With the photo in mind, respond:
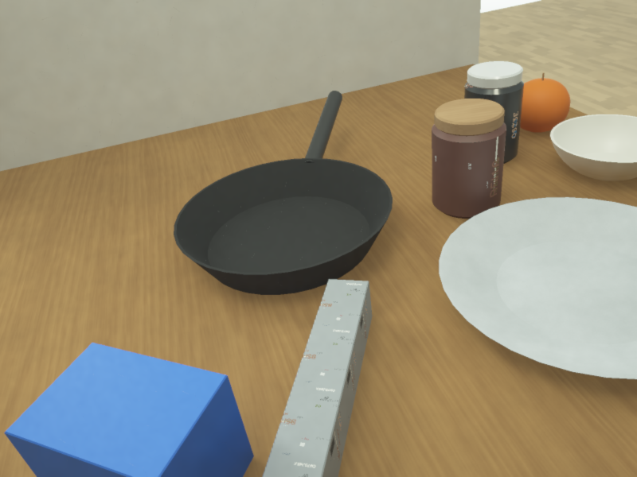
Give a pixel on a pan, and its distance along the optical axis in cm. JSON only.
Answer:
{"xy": [286, 219], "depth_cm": 63.2}

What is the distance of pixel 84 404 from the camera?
1.056ft

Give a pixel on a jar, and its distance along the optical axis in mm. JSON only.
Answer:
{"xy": [467, 157], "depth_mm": 544}

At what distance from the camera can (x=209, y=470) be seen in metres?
0.321

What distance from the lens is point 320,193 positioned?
0.667m

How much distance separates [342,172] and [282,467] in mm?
401

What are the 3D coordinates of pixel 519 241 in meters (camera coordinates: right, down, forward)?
(0.205, 0.003, 0.534)

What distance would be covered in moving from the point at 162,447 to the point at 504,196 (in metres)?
0.480

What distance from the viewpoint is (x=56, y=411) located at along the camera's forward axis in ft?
1.050

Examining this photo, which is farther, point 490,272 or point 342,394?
point 490,272

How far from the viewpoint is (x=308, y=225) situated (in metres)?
0.615

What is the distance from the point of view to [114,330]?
509mm

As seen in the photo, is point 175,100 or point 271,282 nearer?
point 271,282

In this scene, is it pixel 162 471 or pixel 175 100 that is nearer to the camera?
pixel 162 471

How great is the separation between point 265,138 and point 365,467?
60.6 cm

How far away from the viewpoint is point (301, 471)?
31.5cm

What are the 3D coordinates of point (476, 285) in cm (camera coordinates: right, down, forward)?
(14.5, 4.3, 48.1)

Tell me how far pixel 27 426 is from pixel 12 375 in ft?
0.632

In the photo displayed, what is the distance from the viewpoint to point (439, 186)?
585 millimetres

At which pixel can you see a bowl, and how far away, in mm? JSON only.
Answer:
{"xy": [599, 145], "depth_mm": 674}
